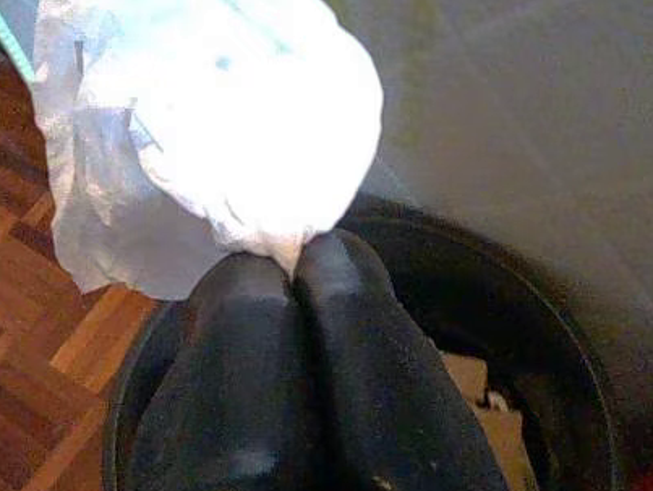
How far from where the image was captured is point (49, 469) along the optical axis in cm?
67.4

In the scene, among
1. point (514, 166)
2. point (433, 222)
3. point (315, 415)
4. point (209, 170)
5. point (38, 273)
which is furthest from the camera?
point (38, 273)

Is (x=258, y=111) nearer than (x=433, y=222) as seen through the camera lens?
Yes

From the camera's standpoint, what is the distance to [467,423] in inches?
2.51

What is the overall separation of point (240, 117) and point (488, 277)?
1.188ft

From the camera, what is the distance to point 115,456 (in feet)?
1.191

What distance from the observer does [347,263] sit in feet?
0.294

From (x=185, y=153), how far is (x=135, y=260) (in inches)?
0.90

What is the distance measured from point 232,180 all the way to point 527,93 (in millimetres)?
251

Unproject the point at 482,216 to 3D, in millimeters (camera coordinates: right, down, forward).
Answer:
(95, -18, 413)

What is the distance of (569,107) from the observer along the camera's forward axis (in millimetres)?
309

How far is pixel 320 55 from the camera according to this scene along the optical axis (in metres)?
0.105

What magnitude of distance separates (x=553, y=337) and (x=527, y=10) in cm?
21.9

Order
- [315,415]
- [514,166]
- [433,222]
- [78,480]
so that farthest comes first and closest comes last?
[78,480], [433,222], [514,166], [315,415]

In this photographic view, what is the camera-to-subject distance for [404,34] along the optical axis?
325 mm

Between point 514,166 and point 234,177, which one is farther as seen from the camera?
point 514,166

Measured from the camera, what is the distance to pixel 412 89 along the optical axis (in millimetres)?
355

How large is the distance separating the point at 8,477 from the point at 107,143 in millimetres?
705

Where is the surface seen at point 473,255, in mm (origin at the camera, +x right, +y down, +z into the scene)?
(95, 7, 434)

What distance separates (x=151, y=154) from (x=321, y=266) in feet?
0.104

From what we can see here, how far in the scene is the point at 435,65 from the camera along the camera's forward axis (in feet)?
1.086

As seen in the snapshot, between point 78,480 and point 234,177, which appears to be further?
point 78,480

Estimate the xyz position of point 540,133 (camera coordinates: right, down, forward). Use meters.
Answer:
(0.105, -0.055, 0.332)
